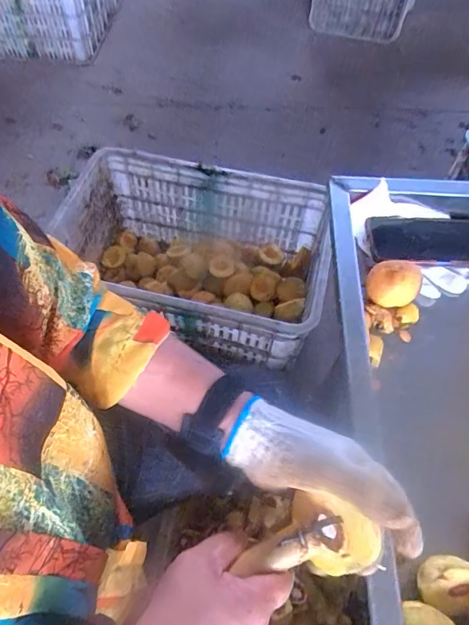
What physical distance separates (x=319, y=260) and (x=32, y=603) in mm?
648

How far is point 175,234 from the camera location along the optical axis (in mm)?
1074

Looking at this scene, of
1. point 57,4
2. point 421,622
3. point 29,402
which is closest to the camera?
point 29,402

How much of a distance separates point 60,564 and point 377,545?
20.9 cm

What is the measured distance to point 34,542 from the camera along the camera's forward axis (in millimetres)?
232

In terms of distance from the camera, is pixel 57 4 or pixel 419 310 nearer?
pixel 419 310

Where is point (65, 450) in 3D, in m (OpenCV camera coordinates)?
(-0.117, 0.095, 0.270)

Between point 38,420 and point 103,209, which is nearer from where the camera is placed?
point 38,420

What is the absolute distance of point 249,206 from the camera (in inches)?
38.09

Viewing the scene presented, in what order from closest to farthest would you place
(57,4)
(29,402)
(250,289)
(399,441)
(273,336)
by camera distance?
(29,402), (399,441), (273,336), (250,289), (57,4)

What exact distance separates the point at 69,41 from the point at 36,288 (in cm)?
176.6

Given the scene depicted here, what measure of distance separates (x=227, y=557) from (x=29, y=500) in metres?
0.133

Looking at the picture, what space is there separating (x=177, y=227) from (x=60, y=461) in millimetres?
851

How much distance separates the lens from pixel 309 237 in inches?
38.50

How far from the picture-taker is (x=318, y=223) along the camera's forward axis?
942 millimetres

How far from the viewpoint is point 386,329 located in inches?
20.42

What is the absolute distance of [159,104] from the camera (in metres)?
1.596

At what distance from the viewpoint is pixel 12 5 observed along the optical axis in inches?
61.33

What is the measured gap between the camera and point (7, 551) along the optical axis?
211mm

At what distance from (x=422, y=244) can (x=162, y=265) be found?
0.632 m

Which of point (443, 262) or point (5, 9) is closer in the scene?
point (443, 262)

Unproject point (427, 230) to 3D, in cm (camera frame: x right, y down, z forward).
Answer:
(26.6, -11.3, 59.9)

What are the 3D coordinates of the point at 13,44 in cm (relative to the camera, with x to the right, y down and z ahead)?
(-89.5, -107.9, 164.8)
